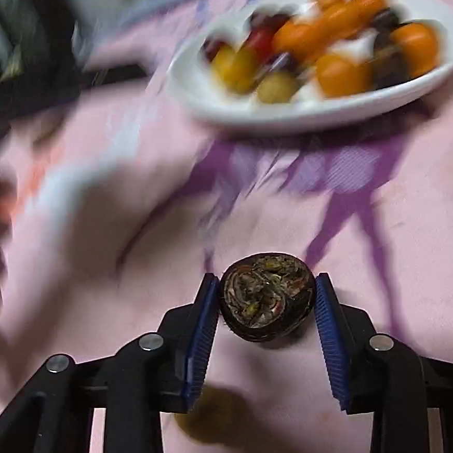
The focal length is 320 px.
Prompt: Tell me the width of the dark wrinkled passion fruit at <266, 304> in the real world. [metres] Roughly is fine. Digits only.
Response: 0.04

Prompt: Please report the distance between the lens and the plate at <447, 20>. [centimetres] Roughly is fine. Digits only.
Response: 21

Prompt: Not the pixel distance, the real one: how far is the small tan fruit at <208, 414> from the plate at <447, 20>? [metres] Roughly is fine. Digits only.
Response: 0.32

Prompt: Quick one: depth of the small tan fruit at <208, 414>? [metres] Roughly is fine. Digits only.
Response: 0.10

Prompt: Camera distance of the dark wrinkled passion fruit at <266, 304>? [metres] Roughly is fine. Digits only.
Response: 0.11

